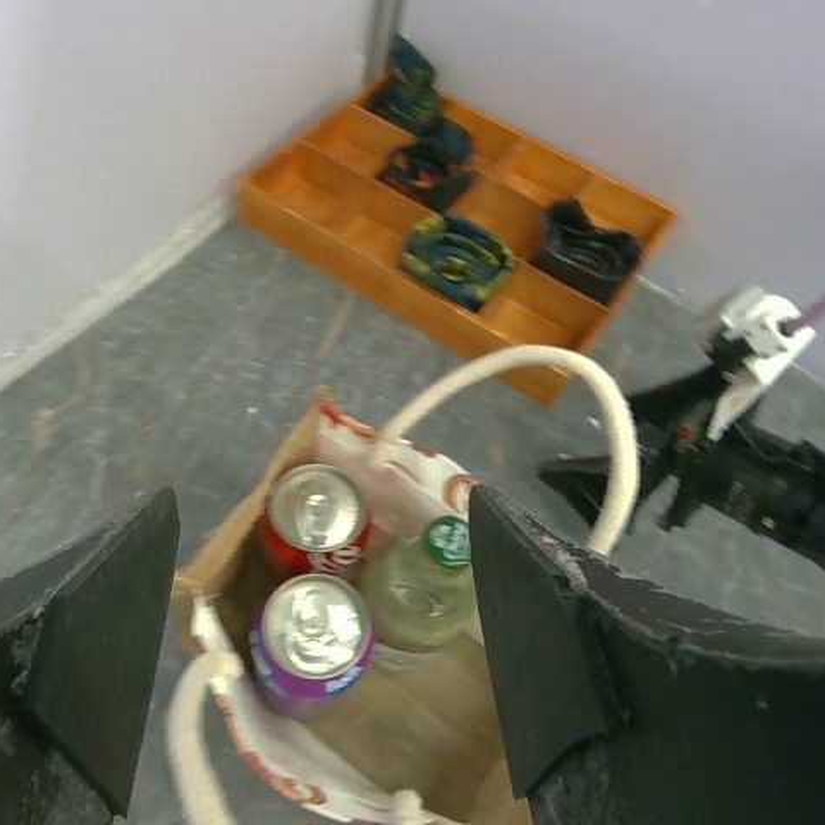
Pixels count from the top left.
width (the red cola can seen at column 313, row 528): 6.0 cm
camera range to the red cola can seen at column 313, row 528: 37.3 cm
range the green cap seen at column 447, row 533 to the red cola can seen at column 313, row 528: 8.5 cm
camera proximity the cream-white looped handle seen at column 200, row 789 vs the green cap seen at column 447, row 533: The cream-white looped handle
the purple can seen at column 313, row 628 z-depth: 34.3 cm
